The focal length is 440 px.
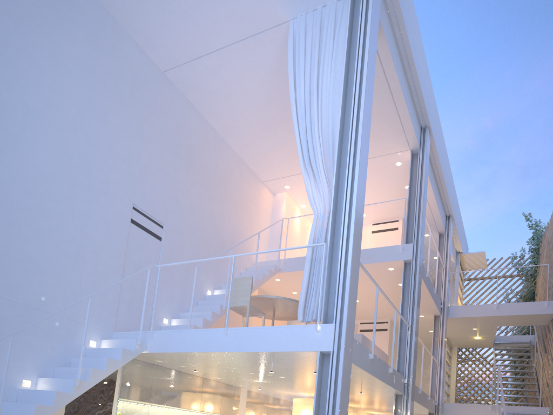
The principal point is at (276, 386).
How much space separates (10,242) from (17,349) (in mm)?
654

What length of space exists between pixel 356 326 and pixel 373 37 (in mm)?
4184

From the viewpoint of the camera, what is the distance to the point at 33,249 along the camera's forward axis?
287 centimetres

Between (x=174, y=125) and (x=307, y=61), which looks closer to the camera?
(x=307, y=61)

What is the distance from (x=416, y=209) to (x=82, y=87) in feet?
10.0

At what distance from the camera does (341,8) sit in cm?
304

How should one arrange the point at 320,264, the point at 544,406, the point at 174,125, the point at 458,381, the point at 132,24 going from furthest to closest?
1. the point at 458,381
2. the point at 544,406
3. the point at 174,125
4. the point at 132,24
5. the point at 320,264

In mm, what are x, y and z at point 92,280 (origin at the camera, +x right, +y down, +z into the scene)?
(-1354, -781, 3271)

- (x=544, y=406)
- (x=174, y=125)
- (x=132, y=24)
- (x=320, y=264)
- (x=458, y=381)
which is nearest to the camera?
(x=320, y=264)

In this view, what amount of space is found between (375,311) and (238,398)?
2217 millimetres

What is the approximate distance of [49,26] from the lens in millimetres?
2920

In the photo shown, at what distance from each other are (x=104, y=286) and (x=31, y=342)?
740mm

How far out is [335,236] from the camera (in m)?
2.75

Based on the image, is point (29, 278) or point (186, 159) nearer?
point (29, 278)

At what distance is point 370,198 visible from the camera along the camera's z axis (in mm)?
5456

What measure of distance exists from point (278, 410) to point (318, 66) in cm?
378

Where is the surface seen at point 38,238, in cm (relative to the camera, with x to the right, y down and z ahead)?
(-155, -97, 290)

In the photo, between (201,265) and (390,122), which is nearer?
(201,265)

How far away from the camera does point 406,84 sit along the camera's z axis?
12.9 feet

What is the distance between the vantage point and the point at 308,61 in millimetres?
3080

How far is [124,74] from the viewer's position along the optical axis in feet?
11.4

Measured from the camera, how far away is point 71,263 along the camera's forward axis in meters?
3.11

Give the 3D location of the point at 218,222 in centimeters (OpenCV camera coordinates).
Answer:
(-60, -169, 460)
